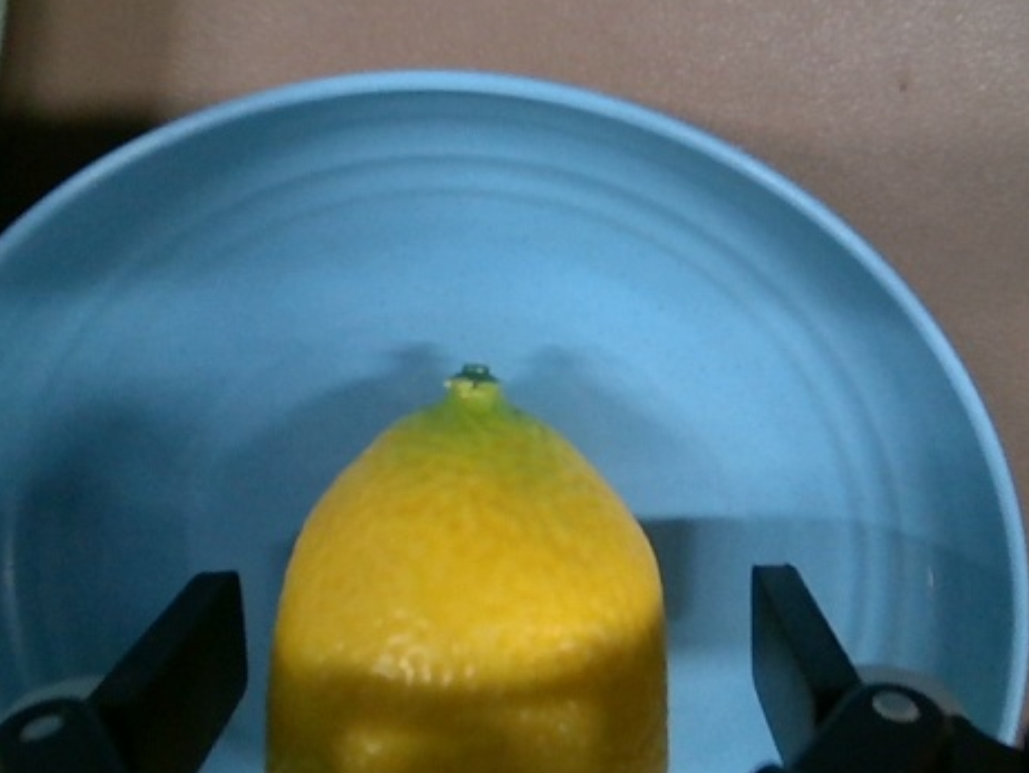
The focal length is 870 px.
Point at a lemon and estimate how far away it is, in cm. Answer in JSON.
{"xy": [474, 599], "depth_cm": 10.8}
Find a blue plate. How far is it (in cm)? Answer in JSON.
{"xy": [728, 287], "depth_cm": 14.5}
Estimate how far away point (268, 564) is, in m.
0.162
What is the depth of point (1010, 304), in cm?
15.9
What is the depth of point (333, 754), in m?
0.105
